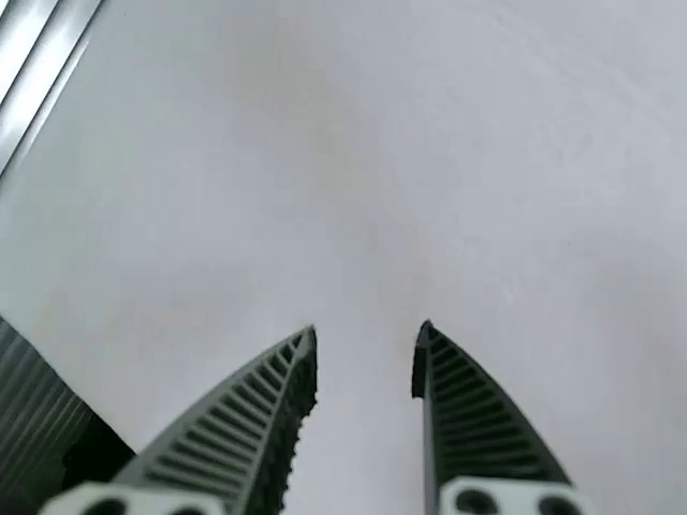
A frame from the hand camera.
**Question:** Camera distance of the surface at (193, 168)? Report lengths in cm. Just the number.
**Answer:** 25.8

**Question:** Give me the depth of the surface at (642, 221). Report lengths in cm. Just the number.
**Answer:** 20.8

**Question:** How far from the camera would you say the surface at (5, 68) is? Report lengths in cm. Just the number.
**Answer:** 26.6

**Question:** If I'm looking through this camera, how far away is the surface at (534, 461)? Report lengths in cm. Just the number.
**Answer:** 8.5

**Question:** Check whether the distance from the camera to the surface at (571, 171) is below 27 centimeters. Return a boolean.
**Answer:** True

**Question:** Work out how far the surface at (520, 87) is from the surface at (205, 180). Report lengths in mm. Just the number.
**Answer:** 161

